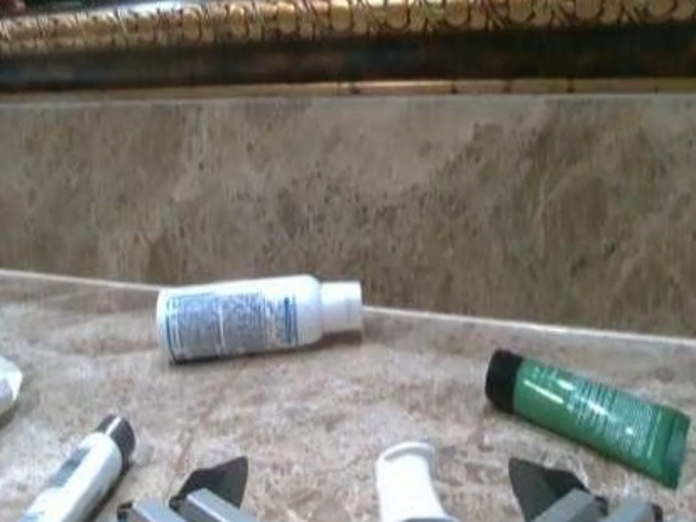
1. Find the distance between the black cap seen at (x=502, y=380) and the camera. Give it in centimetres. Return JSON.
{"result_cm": 30.9}
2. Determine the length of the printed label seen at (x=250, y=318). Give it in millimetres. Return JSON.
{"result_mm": 85}
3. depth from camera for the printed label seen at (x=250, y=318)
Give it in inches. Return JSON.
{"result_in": 14.5}
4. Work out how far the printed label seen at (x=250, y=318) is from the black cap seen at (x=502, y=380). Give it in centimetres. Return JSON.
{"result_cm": 16.5}
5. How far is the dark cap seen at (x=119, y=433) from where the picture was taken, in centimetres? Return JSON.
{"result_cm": 28.6}
